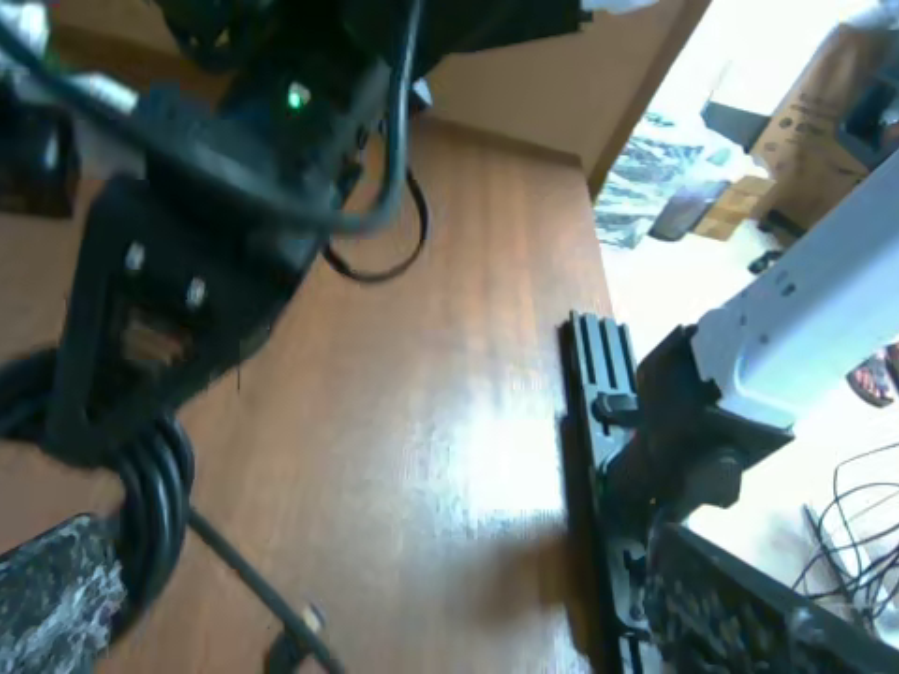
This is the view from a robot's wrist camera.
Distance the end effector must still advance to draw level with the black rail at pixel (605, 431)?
~34.5 centimeters

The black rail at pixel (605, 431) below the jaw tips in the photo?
No

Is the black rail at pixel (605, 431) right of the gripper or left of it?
Right

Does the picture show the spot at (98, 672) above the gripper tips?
No

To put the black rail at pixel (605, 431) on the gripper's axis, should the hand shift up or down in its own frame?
Down

